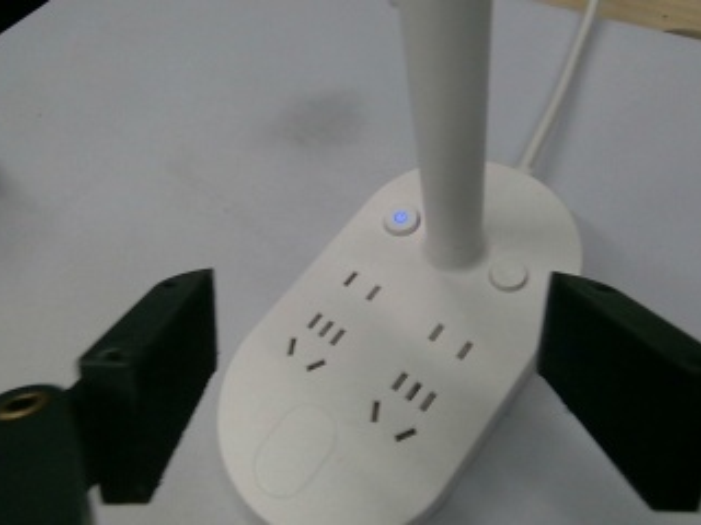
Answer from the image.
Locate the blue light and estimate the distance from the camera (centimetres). (397, 219), 21.5 cm
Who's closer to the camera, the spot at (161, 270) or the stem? The stem, I think.
